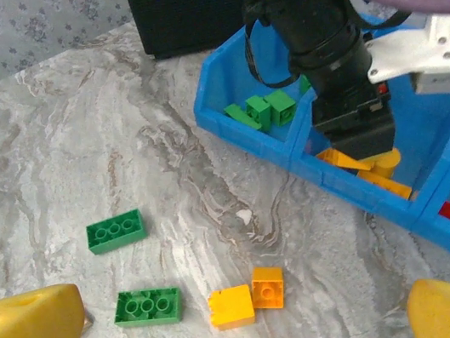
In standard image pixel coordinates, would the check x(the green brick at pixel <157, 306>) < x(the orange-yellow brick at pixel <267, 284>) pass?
yes

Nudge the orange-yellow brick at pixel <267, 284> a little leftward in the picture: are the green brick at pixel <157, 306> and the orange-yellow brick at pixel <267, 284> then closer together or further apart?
closer together

